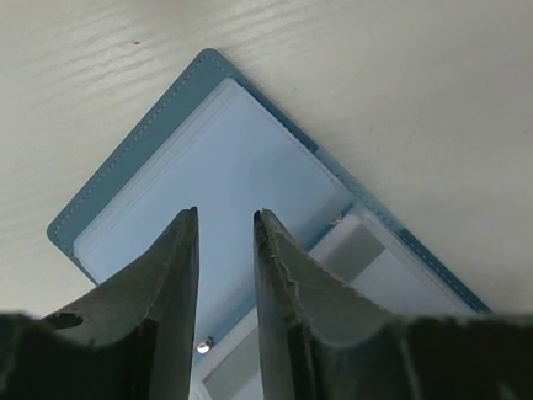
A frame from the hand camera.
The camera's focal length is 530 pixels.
[INFO] gripper lateral delta to the blue card holder located at column 216, row 154: left by 4 millimetres
[INFO] fingers to the blue card holder located at column 216, row 154 forward along the tool axis: 47 millimetres
